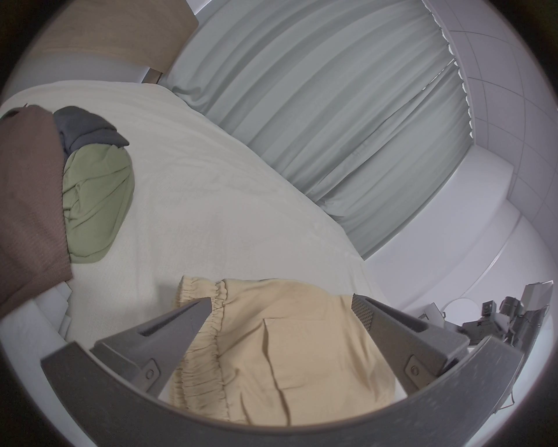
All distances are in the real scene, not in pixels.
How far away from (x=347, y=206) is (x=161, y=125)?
1.460m

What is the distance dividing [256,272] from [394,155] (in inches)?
61.64

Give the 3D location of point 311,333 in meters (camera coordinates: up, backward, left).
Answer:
(-0.143, -0.170, -0.043)

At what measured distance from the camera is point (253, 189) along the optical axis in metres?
0.466

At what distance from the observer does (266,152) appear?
1.005 m

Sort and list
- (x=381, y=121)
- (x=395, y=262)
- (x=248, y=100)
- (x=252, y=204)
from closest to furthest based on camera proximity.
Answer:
(x=252, y=204) → (x=248, y=100) → (x=381, y=121) → (x=395, y=262)

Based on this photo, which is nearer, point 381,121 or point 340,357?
point 340,357

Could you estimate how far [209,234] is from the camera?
21.2cm

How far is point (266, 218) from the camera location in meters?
0.390

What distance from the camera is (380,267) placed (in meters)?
1.707

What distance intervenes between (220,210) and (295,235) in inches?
9.69

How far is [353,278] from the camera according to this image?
56.8cm

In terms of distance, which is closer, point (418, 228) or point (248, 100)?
point (248, 100)

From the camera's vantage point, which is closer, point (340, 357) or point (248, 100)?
point (340, 357)

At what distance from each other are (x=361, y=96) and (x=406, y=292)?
2.028 meters

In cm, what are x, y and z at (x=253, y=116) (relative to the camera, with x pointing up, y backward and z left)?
(69.0, -83.8, 16.0)

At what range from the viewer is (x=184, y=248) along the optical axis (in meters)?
0.167

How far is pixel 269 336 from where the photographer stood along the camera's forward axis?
12.7 cm

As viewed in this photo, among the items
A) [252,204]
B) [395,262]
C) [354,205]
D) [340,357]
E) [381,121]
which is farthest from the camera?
[395,262]

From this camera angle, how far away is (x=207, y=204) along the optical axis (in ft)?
0.831

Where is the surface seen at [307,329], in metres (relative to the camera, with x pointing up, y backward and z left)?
(-0.136, -0.169, -0.038)

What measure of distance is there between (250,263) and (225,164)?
1.149 feet

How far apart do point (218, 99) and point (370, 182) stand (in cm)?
137.6
